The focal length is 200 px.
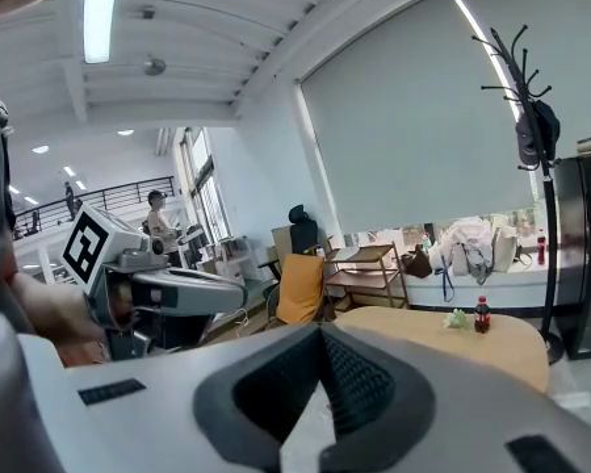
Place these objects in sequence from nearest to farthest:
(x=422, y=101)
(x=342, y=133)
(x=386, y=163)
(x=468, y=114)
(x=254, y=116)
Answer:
(x=468, y=114), (x=422, y=101), (x=386, y=163), (x=342, y=133), (x=254, y=116)

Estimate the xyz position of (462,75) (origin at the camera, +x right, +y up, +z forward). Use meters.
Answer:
(1.129, 1.132, 0.838)

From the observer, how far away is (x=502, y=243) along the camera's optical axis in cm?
86.3

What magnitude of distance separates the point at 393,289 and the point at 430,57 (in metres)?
1.929

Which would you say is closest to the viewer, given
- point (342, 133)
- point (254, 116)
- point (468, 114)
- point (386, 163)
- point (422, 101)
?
point (468, 114)

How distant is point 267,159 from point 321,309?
1.940 m

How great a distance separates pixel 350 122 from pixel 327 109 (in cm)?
32.4

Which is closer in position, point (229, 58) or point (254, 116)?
point (229, 58)

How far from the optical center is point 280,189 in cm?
237.3

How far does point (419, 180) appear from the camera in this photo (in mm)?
1352

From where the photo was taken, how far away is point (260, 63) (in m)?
1.883

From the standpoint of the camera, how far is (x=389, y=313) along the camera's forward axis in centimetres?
97.4

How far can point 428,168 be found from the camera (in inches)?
50.02

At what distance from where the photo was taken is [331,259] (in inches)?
64.80

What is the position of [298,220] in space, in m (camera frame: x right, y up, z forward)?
(0.032, 0.173, 2.093)

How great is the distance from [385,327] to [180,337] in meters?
0.943

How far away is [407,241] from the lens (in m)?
1.903

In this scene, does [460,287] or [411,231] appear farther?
[411,231]

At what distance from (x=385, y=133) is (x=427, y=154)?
407mm

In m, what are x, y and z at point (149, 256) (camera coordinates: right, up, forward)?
(-0.168, -0.024, 0.206)

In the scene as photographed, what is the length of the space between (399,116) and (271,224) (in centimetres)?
199.5

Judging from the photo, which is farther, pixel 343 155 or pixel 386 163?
pixel 343 155

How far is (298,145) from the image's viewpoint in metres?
1.959
